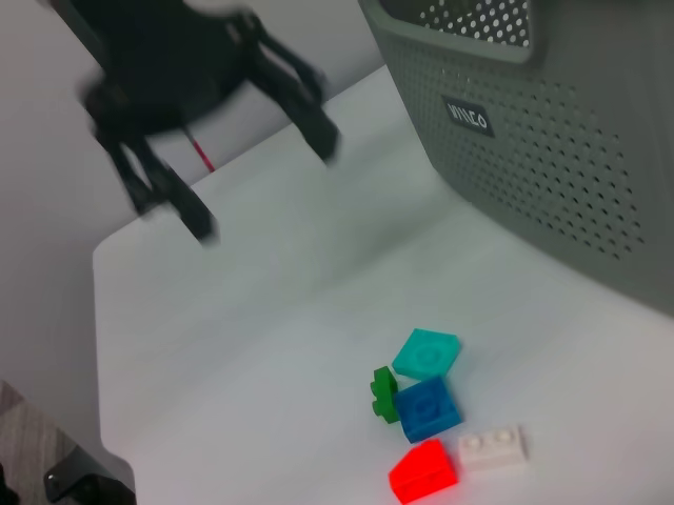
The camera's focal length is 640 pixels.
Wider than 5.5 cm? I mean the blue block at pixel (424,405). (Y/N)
N
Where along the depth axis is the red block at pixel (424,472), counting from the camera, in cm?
About 32.5 cm
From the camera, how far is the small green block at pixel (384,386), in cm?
About 38.3 cm
